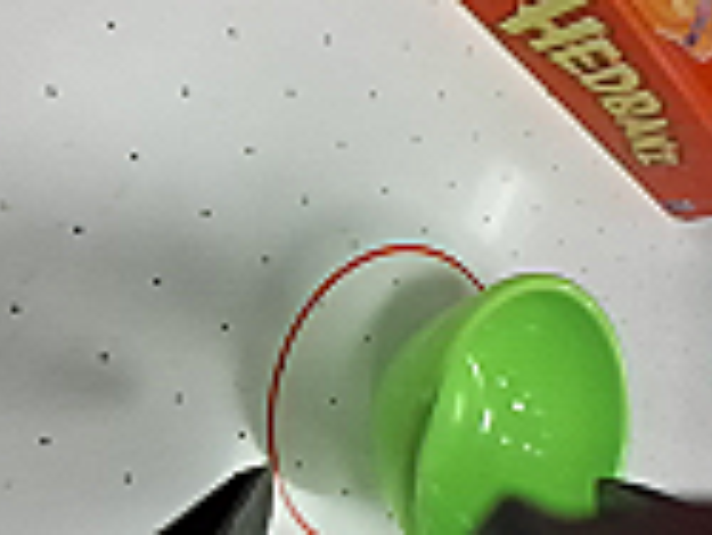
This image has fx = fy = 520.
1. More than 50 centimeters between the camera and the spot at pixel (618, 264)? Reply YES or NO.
NO
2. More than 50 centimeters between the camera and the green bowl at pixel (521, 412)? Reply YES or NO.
NO
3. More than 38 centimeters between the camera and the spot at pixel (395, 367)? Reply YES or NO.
NO
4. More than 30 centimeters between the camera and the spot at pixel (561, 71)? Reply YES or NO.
NO
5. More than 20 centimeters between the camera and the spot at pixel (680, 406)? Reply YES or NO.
YES
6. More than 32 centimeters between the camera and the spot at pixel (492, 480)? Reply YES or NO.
NO
